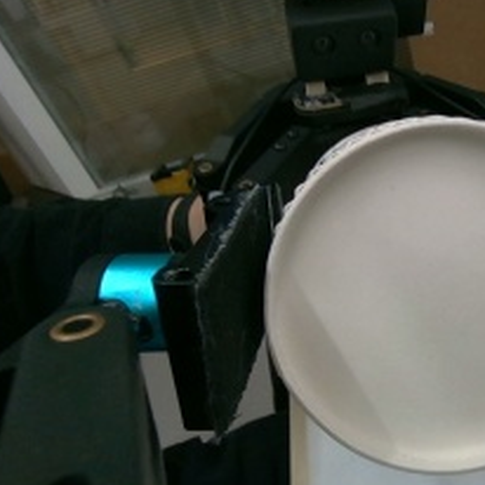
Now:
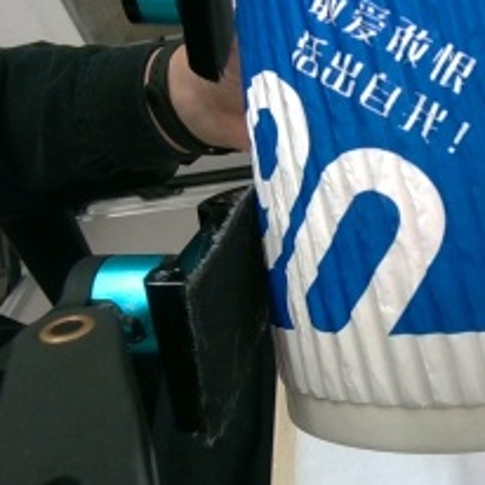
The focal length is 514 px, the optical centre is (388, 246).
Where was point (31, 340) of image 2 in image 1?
on the gripper
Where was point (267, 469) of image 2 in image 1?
out of view
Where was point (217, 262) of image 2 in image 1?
on the gripper
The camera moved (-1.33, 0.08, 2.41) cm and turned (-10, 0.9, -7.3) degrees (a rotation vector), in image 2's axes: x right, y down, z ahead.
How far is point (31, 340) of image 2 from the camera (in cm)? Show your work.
In image 1: it moves with the camera, so can't triangulate
Depth by eye ~ 6.6 cm
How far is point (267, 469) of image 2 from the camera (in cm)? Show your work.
In image 1: out of view, so can't triangulate
Depth by eye ~ 26.8 cm
